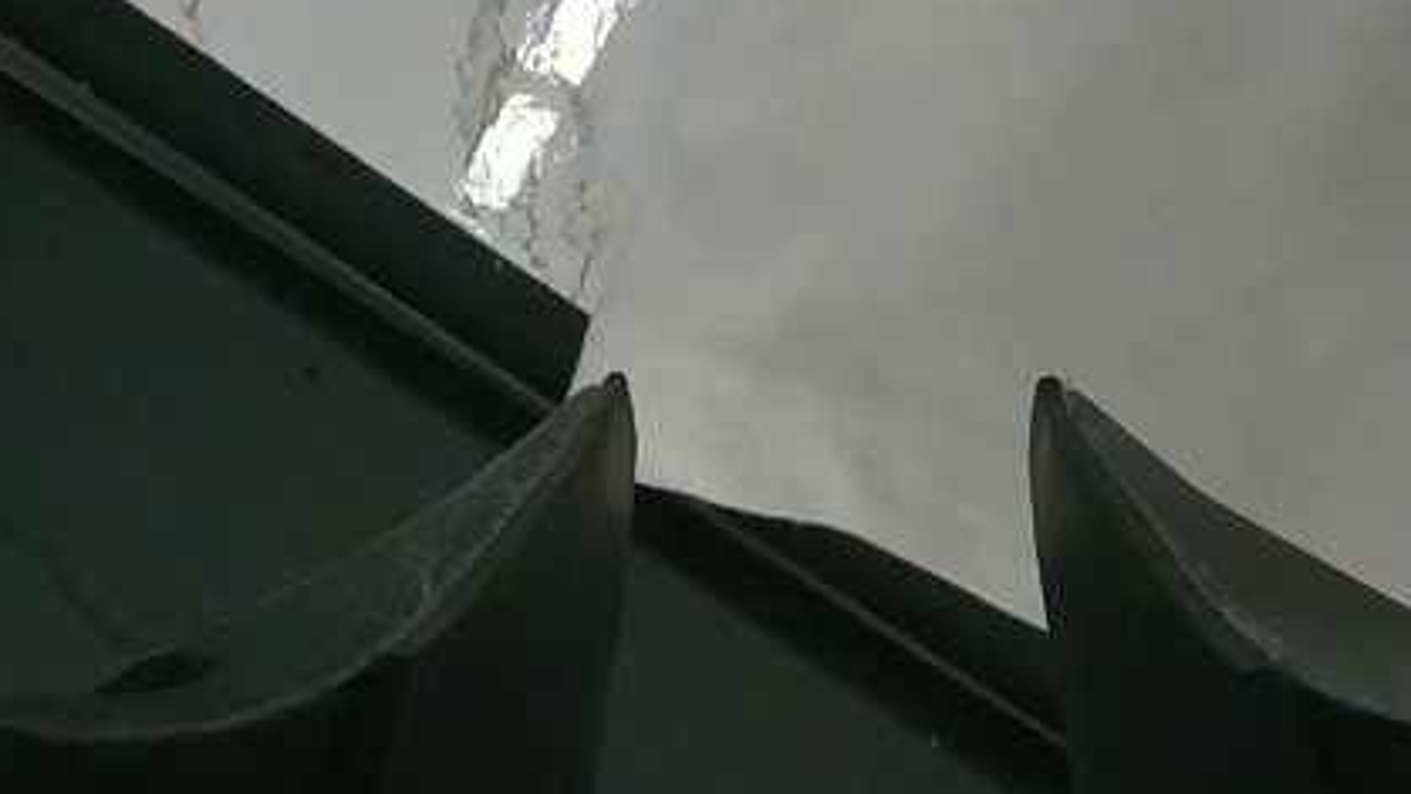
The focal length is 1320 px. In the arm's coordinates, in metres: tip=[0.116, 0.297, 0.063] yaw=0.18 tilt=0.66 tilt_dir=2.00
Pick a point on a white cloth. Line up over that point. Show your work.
White cloth: pixel (1328, 5)
Where the gripper would land: (897, 291)
Offset right in the picture ≈ 0.060 m
Offset up in the picture ≈ 0.044 m
Picture right, in the arm's axes = (cos(yaw), sin(yaw)) = (cos(0.18), sin(0.18)) = (0.984, 0.179)
Picture up, in the arm's axes = (-sin(yaw), cos(yaw)) = (-0.179, 0.984)
Move = offset right × picture right + offset up × picture up = 0.060 × (0.984, 0.179) + 0.044 × (-0.179, 0.984) = (0.051, 0.054) m
Target = tip + move = (0.116, 0.297) + (0.051, 0.054) = (0.167, 0.351) m
Distance to move = √(0.051² + 0.054²) = 0.074 m
Already lined up (within 0.02 m)? 0.074 ≥ 0.02, so no
